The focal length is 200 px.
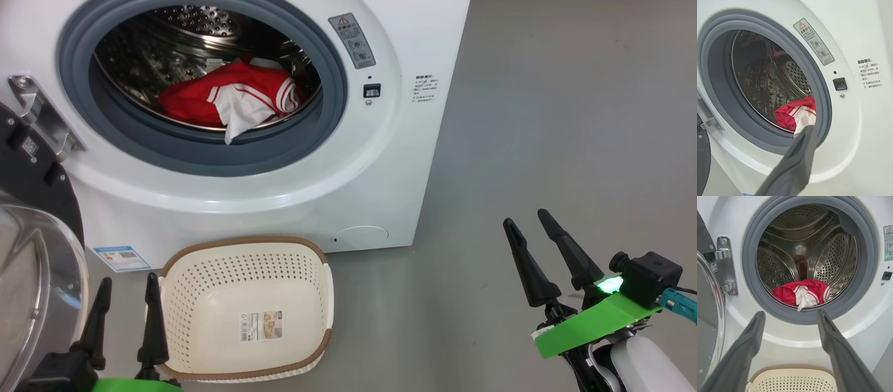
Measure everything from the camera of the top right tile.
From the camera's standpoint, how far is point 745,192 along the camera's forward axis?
2.252 ft

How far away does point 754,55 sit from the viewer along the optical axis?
69.5 centimetres

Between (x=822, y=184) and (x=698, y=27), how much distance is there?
1.357 ft

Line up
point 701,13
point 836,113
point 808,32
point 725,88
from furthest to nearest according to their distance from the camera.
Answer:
point 725,88 > point 701,13 > point 836,113 > point 808,32

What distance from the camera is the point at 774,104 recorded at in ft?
2.27

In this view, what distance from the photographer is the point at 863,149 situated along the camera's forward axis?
344mm

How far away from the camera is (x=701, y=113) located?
0.57 m

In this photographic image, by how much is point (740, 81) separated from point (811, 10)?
0.37m

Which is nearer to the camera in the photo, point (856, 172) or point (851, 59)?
point (851, 59)

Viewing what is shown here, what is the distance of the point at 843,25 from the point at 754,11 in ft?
0.53

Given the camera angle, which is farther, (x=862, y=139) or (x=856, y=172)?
(x=856, y=172)

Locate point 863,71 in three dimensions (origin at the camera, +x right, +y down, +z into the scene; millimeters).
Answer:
(96, -39, 275)

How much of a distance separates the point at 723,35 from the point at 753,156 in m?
0.32

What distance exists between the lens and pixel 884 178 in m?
0.35

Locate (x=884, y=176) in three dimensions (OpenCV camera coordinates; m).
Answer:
(0.164, 0.148, 0.346)

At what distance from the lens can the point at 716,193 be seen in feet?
3.17

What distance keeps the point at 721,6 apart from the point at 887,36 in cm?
28.9

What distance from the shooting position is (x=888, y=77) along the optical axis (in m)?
0.26

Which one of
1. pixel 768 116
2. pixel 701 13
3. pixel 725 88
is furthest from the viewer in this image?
pixel 768 116

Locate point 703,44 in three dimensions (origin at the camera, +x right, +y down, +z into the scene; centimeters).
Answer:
(-17.9, -10.8, 46.3)

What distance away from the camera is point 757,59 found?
70.4 cm

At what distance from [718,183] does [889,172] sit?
863 millimetres

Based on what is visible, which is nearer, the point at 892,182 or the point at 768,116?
the point at 892,182
